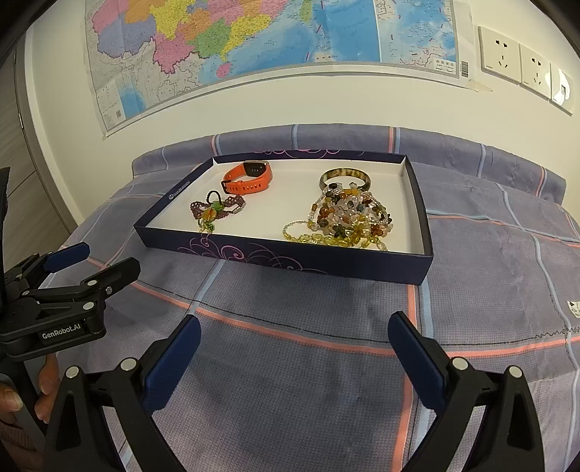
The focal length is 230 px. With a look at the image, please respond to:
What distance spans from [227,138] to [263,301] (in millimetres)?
363

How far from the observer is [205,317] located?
15.8 centimetres

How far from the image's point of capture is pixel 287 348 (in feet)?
0.436

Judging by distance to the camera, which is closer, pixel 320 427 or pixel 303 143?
pixel 320 427

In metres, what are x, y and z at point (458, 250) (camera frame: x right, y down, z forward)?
(0.154, 0.010, 0.169)

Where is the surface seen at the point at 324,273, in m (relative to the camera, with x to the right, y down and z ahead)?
(0.026, 0.029, 0.174)

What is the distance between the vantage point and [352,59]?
277 mm

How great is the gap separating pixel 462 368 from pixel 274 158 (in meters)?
0.324

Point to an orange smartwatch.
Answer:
(250,178)

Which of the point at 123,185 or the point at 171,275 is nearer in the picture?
the point at 171,275

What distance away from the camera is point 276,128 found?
0.385 metres

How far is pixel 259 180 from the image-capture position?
0.276 metres

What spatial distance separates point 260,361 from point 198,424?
0.060 meters

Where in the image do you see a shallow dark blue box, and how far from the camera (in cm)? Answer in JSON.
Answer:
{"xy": [292, 261], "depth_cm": 17.5}

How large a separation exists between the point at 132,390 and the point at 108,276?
0.348 feet

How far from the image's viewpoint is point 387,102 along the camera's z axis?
306 millimetres

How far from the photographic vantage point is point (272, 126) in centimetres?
39.3

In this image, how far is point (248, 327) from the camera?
14.8 centimetres

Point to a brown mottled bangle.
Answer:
[344, 176]

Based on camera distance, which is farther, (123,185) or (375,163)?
(123,185)
